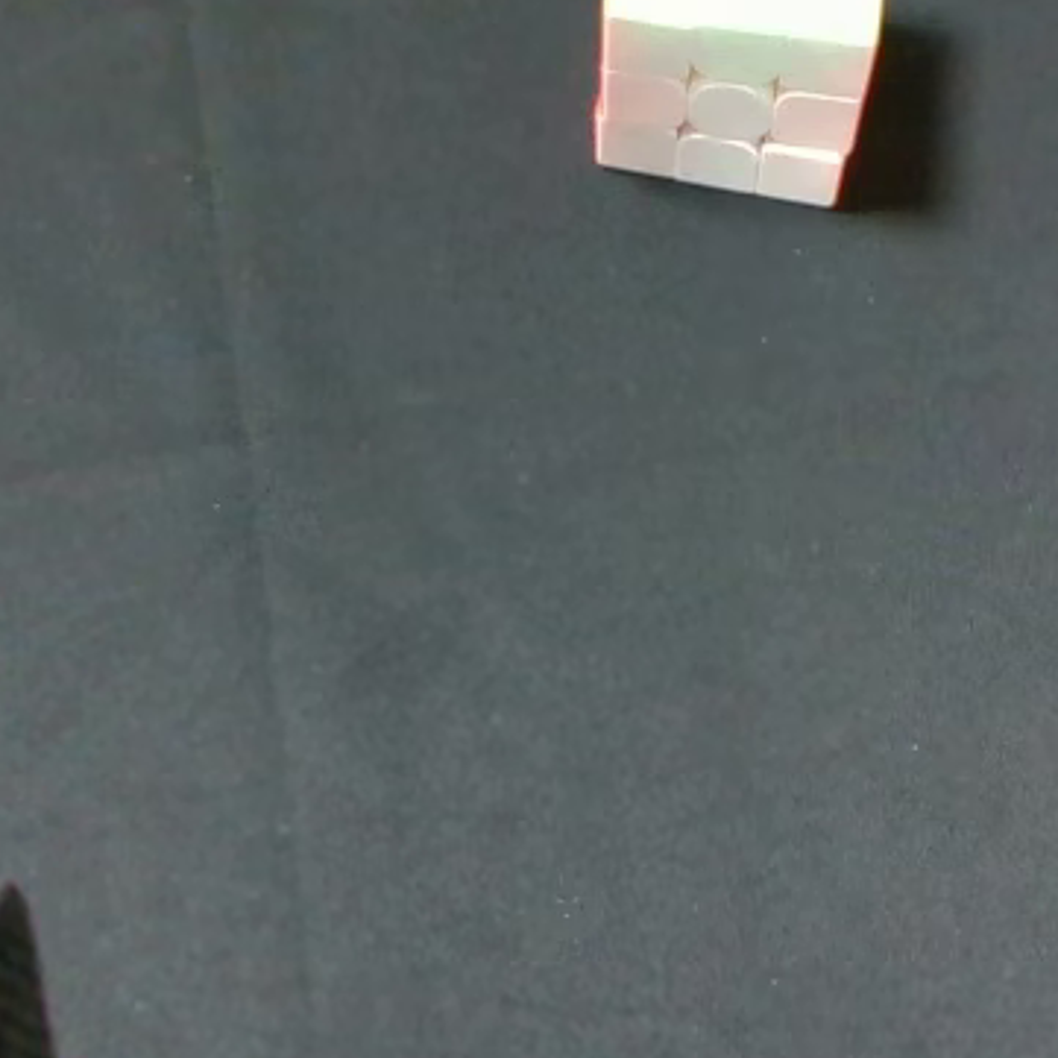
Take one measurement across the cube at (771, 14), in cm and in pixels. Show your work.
Actual size ≈ 5.5 cm
Edge pixels: (604, 0), (881, 24)
Size in the image = √((881 - 604)² + (24 - 0)²) = 278 px
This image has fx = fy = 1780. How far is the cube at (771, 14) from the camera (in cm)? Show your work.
Distance from the camera = focal length × actual size / size in the image = 1780 × 5.5 / 278 = 35.2 cm
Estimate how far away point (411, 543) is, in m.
0.359
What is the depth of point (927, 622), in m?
0.360
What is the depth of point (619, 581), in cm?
35.9
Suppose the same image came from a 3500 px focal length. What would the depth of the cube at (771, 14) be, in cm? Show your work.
Distance from the camera = focal length × actual size / size in the image = 3500 × 5.5 / 278 = 69.2 cm
